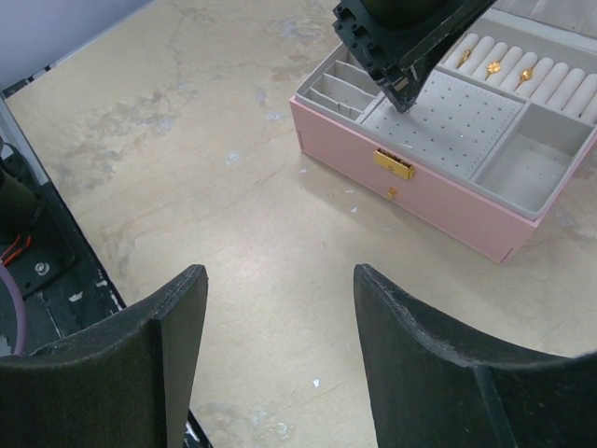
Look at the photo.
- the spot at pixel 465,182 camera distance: 11.9 in
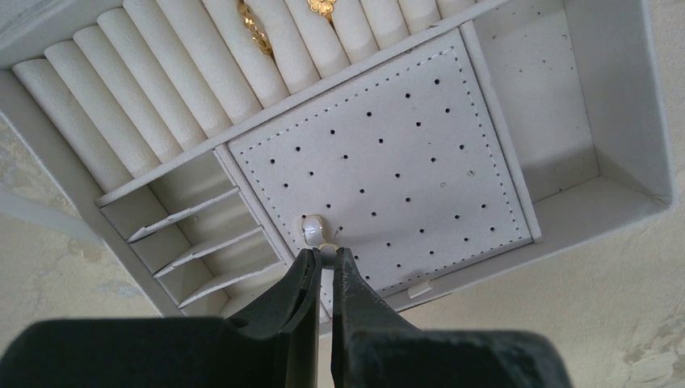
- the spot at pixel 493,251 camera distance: 6.1 in
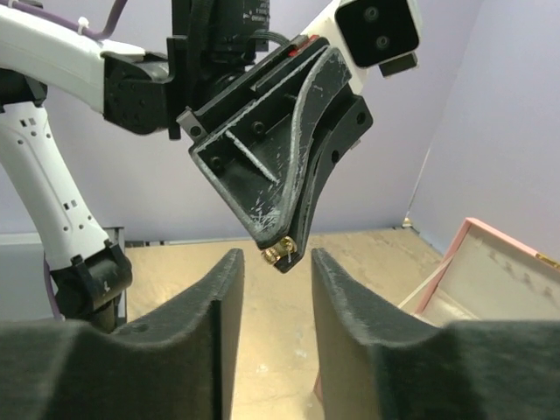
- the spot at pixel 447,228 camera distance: 36.6 in
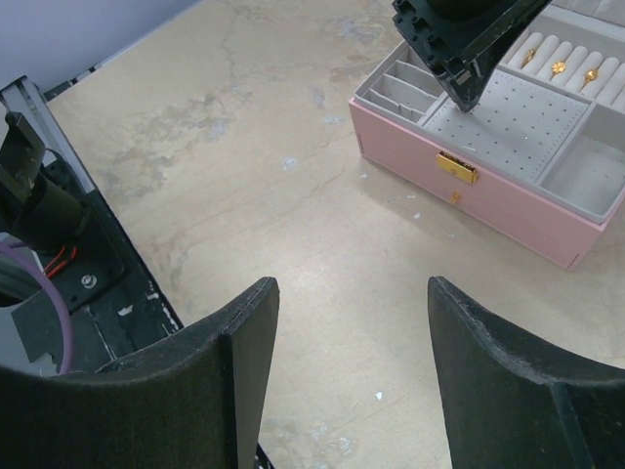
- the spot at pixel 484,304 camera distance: 13.4 in
